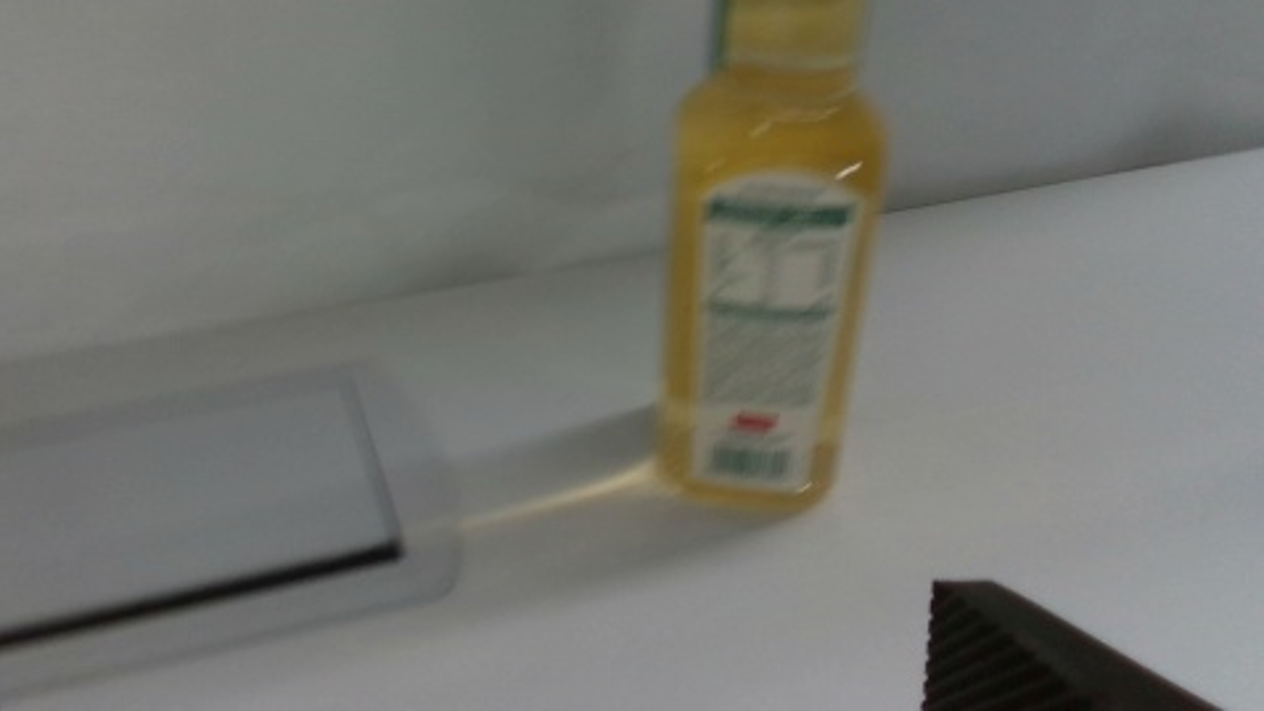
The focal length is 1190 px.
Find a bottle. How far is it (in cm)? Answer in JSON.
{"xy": [778, 125], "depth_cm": 33.0}
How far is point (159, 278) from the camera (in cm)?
46.6
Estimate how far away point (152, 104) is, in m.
0.426
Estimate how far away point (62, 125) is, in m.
0.421
